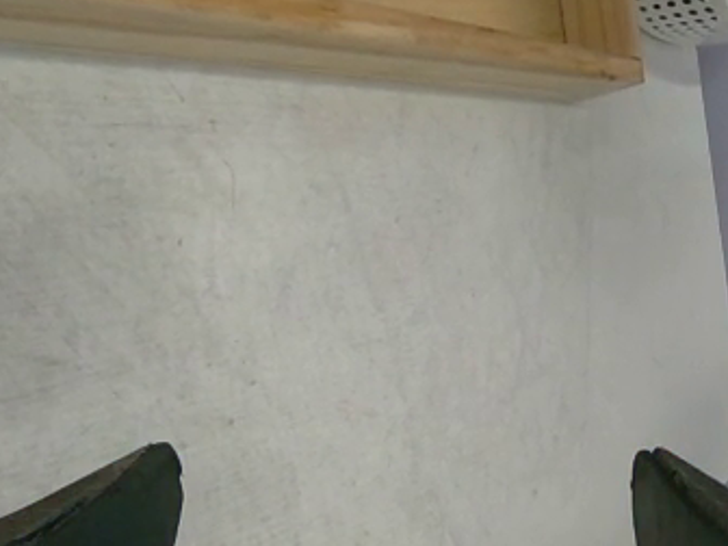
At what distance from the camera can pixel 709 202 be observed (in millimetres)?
764

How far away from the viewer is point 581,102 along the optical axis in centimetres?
60.1

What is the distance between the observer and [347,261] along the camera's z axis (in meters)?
0.412

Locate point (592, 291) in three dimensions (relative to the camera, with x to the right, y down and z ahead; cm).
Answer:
(15.9, 1.3, 58.4)

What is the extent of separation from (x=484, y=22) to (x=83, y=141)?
27.8cm

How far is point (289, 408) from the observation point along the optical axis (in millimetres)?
374

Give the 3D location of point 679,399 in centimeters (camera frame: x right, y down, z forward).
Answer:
(25.8, 10.3, 67.1)

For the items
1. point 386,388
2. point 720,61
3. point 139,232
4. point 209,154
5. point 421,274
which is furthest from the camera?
point 720,61

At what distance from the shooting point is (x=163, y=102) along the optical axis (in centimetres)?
34.8

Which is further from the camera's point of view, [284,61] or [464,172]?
[464,172]

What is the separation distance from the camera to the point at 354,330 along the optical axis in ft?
1.343

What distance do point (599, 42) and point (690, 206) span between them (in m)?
0.230

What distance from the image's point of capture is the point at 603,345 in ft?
1.926

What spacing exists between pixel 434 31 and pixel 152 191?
0.148 meters

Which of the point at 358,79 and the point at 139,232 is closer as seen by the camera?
the point at 139,232

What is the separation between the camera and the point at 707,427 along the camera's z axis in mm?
712

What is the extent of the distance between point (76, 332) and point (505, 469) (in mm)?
272

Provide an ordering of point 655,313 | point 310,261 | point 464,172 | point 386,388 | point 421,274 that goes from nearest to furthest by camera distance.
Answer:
point 310,261, point 386,388, point 421,274, point 464,172, point 655,313

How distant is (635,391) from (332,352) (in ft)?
1.028

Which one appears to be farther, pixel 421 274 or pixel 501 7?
pixel 501 7

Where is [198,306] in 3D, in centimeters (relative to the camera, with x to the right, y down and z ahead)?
(-6.5, 1.4, 34.7)

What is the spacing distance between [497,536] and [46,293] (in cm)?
28.8

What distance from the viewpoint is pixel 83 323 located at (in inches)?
12.21
